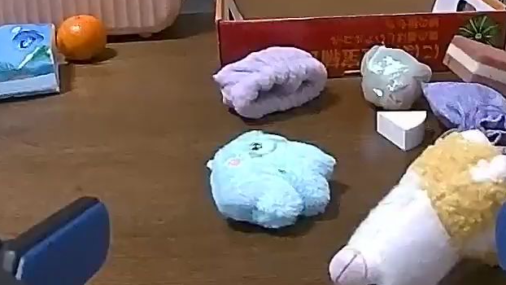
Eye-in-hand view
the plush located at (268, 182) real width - 0.09 m.
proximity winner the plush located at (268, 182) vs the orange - The plush.
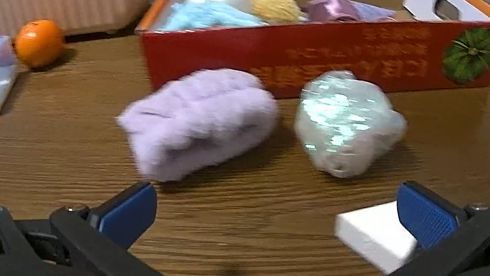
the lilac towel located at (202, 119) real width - 0.06 m.
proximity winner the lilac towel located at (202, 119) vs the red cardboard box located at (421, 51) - The lilac towel.
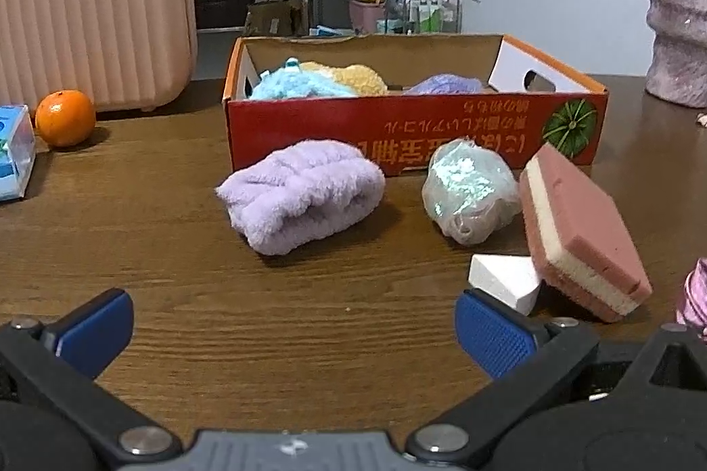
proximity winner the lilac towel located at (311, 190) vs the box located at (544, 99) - The lilac towel.
